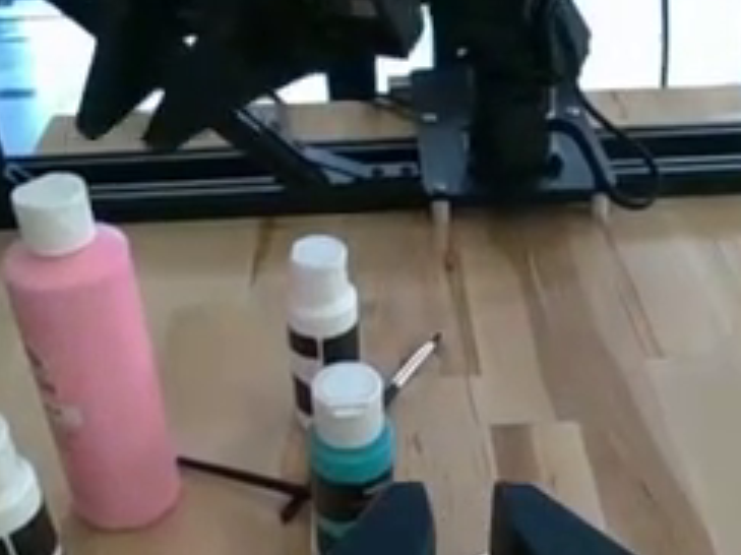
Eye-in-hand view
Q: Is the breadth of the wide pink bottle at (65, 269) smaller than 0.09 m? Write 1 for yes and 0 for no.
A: 1
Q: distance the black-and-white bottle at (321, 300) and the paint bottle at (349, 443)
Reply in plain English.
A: Around 0.097 m.
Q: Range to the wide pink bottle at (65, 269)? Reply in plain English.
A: I'd say 0.375 m.
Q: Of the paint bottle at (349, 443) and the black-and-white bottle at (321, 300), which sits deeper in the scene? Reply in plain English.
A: The black-and-white bottle, by depth.
